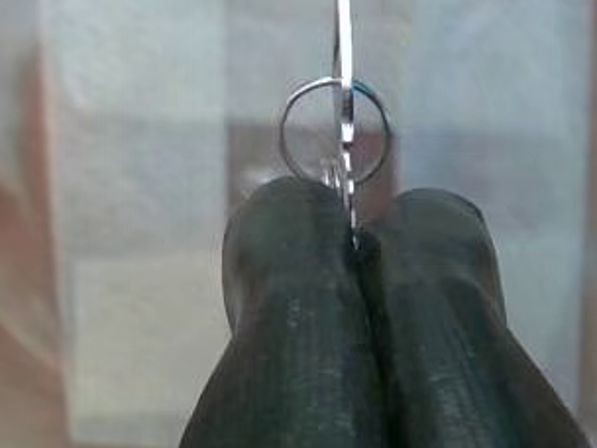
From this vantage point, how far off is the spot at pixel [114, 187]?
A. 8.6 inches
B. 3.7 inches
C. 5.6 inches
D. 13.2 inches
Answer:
C. 5.6 inches
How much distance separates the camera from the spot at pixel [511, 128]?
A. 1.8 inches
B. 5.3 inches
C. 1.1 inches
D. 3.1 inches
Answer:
B. 5.3 inches
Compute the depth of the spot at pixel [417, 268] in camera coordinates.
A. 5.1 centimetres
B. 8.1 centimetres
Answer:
B. 8.1 centimetres
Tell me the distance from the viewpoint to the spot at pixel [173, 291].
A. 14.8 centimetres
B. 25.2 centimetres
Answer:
A. 14.8 centimetres
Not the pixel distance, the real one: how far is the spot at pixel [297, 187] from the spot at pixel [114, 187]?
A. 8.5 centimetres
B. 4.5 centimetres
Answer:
B. 4.5 centimetres
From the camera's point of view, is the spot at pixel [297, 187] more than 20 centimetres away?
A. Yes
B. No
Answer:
B. No
